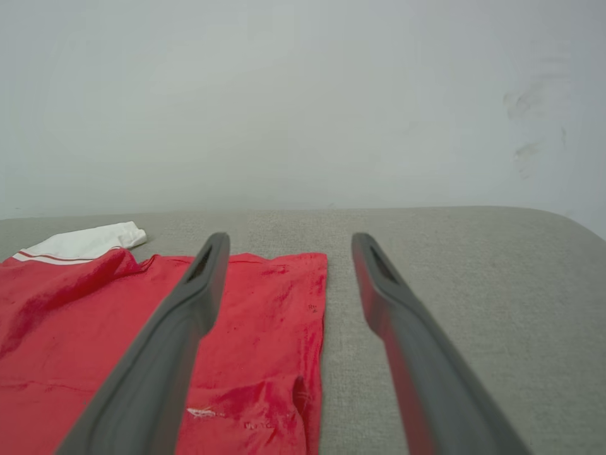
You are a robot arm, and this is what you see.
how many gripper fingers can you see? two
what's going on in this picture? a gripper's two fingers are held open over a grey surface with a red cloth spread on it, with a white cloth behind it on the left and a pale wall in the background.
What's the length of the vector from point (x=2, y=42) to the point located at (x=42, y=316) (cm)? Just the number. 58.8
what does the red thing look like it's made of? fabric
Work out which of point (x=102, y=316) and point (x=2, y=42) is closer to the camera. point (x=102, y=316)
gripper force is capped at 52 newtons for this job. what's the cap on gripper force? 52 newtons
